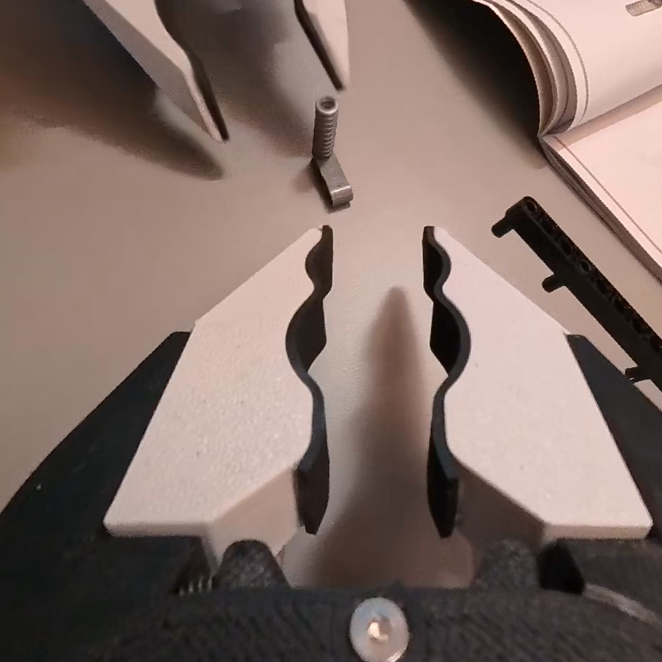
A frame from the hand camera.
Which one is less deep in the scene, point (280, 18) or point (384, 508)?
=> point (384, 508)
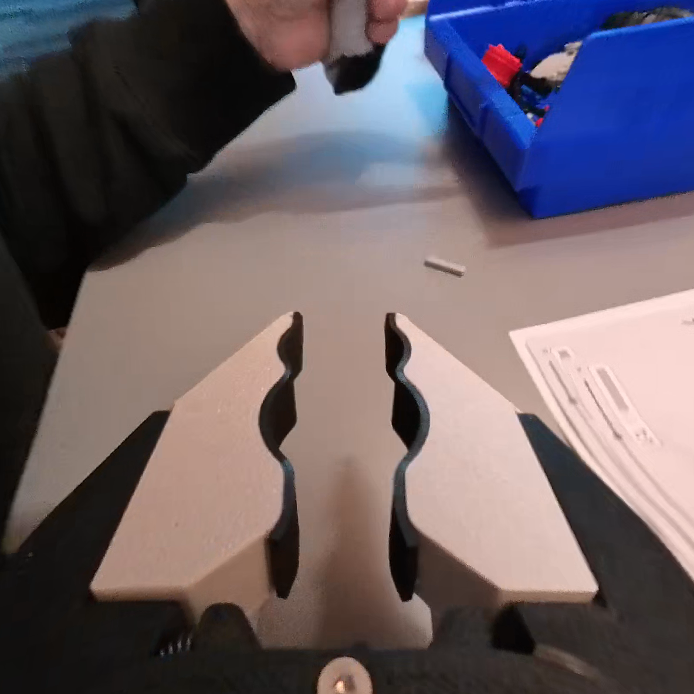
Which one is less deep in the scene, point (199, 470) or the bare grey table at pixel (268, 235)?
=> point (199, 470)
